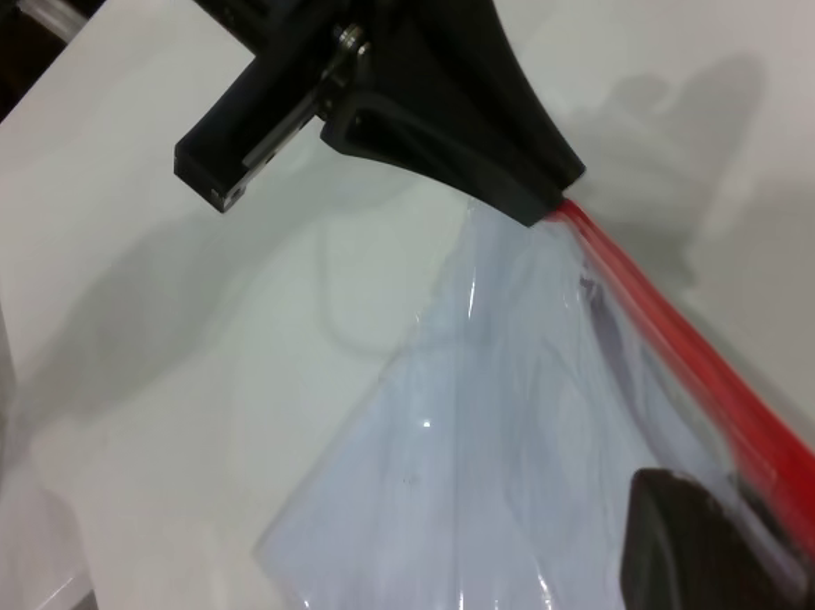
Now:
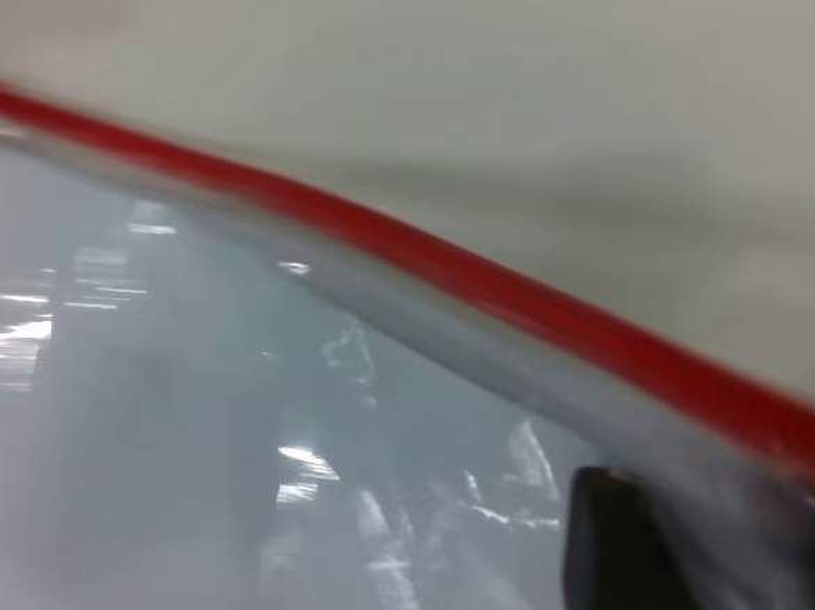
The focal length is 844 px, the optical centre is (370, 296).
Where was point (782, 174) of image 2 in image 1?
out of view
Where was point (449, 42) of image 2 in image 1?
out of view
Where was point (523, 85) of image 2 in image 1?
out of view
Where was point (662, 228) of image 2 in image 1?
out of view
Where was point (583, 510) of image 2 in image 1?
on the gripper
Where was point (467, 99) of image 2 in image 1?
out of view
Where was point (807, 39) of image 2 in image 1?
out of view
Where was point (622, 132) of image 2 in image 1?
out of view
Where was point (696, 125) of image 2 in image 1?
out of view
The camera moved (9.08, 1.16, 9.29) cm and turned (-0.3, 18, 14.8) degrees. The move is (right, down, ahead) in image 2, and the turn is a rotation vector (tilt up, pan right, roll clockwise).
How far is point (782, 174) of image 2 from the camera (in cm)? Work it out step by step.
In image 1: out of view, so can't triangulate
Estimated depth ~ 18.2 cm
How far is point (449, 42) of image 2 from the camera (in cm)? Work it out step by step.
In image 1: out of view, so can't triangulate
Estimated depth ~ 22.4 cm
